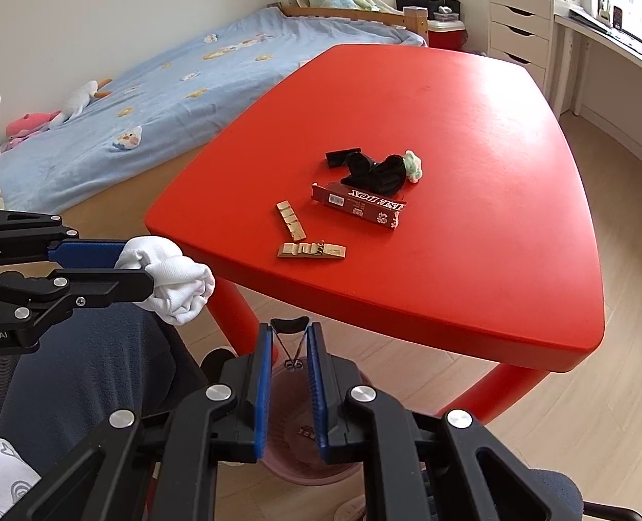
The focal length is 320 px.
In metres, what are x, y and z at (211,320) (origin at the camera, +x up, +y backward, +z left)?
(-0.163, -0.810, 0.295)

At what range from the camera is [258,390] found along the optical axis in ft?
0.266

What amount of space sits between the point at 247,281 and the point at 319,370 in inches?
8.66

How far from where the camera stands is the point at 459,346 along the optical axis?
0.231 meters

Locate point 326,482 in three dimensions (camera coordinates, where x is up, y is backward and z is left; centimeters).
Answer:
(-31.3, -36.5, -1.7)

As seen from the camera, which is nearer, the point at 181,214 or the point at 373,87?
the point at 181,214

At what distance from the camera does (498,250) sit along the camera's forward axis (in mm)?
251

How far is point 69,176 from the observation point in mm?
579

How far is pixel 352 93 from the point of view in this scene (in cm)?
47.9

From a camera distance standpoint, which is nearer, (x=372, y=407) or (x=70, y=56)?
(x=372, y=407)

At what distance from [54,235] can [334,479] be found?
437 millimetres

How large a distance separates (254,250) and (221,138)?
248 millimetres

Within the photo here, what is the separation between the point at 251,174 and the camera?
36.4 centimetres

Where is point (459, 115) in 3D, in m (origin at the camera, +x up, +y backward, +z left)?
(0.213, -0.401, -0.211)

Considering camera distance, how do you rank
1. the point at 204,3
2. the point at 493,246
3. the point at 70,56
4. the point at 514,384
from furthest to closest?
1. the point at 204,3
2. the point at 70,56
3. the point at 514,384
4. the point at 493,246

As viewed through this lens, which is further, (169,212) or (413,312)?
(169,212)

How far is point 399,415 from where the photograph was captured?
7.3cm

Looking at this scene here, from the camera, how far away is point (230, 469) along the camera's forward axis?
0.550 m

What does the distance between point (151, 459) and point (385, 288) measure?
0.209 meters

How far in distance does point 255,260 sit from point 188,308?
124mm

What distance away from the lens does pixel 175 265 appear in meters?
0.148

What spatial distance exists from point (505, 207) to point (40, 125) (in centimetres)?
195.4

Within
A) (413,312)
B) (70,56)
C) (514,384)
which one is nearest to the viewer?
(413,312)
